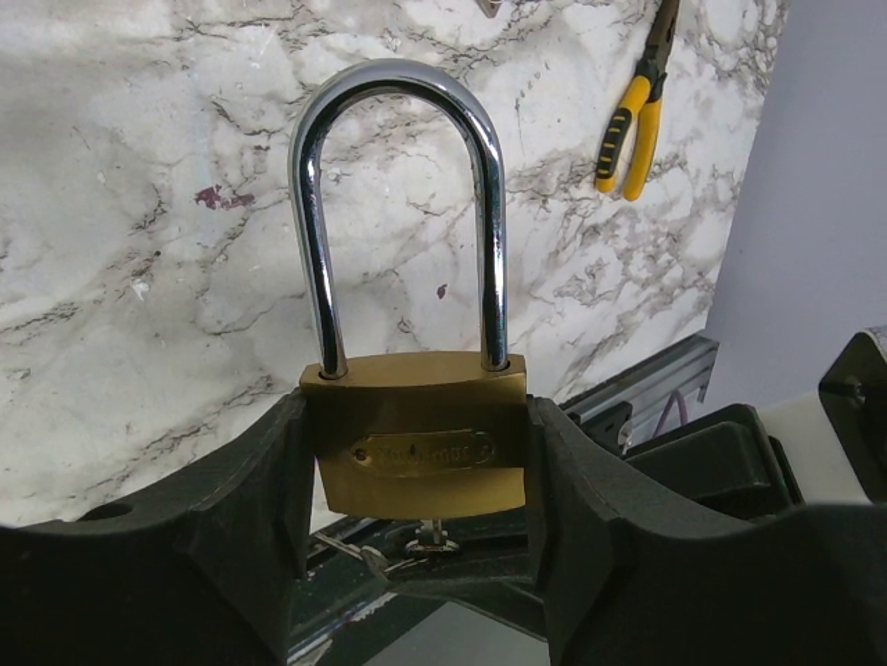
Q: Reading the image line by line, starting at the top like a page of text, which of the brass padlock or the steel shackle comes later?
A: the brass padlock
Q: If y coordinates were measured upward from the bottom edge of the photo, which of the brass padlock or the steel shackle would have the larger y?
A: the steel shackle
